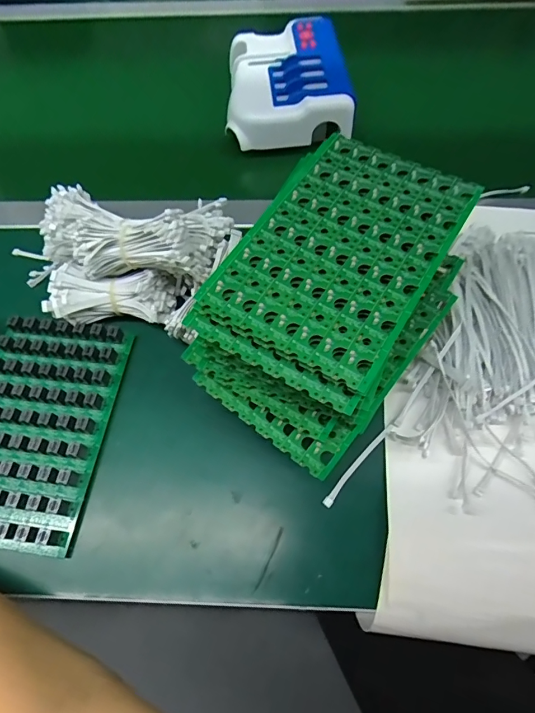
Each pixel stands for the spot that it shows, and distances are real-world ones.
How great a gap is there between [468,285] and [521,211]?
0.13m

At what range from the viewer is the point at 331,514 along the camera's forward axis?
1.058 ft

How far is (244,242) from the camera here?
0.29 metres

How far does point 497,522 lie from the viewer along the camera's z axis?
0.31 m

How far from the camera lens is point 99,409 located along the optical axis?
14.36 inches

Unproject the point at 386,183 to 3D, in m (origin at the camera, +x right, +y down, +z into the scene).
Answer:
(0.087, -0.126, 0.311)

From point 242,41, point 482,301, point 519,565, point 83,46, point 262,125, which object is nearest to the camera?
point 519,565

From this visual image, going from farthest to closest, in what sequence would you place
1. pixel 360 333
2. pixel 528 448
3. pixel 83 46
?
pixel 83 46, pixel 528 448, pixel 360 333

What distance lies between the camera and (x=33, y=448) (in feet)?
1.11

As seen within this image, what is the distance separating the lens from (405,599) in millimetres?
294

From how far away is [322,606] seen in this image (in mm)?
299

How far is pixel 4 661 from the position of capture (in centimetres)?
22.8

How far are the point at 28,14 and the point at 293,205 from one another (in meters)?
0.92

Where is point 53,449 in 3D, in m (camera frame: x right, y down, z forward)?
(-0.170, 0.074, 0.340)

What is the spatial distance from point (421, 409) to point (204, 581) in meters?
0.22

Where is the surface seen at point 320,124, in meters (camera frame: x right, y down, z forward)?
(0.060, -0.264, 0.486)

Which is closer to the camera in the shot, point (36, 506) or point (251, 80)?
point (36, 506)

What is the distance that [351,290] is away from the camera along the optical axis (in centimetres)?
27.0

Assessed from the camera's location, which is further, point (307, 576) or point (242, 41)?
point (242, 41)

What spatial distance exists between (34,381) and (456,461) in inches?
14.32

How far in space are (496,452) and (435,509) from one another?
0.07 m

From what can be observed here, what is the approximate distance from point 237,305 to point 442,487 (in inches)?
8.23

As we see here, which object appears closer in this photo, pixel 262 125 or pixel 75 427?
pixel 75 427
